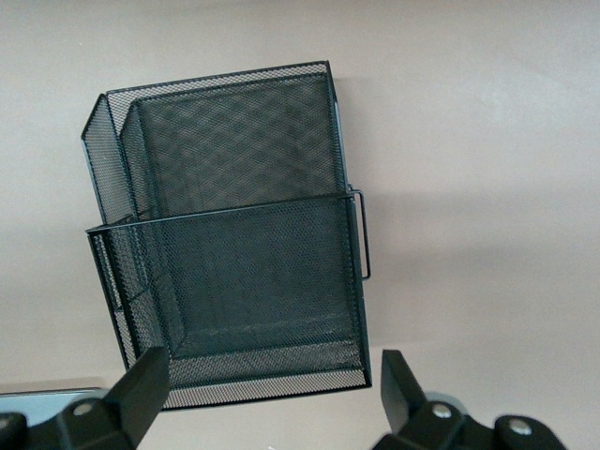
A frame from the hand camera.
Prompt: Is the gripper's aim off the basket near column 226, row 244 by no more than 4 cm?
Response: no

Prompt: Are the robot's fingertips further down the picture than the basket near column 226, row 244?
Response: yes

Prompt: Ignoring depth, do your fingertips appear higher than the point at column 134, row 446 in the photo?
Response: yes

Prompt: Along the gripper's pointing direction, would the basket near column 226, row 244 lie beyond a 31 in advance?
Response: no

